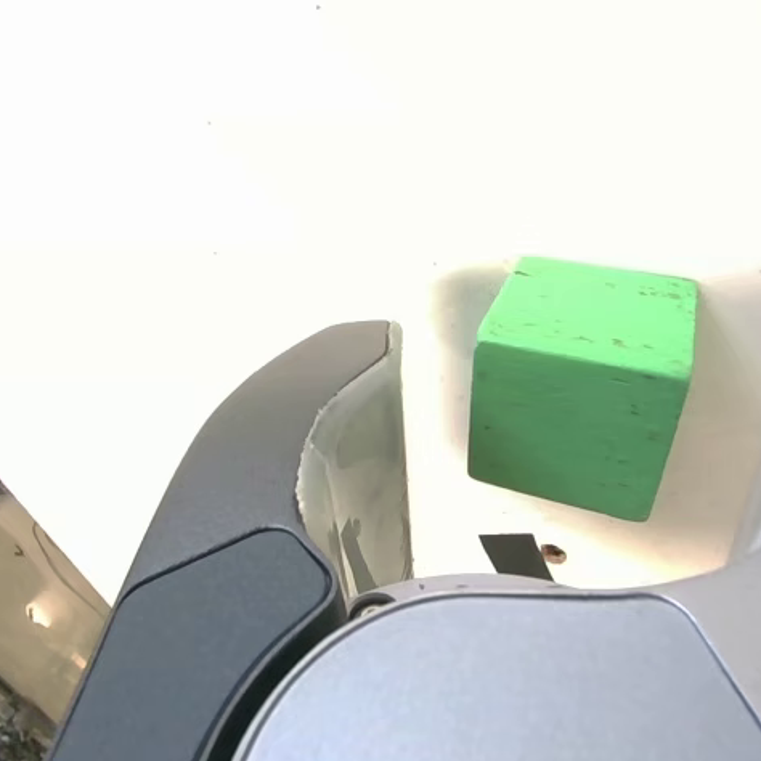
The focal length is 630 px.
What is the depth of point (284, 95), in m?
0.15
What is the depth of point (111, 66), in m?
0.17
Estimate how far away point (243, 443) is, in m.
0.09
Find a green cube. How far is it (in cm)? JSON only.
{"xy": [586, 386], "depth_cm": 11.9}
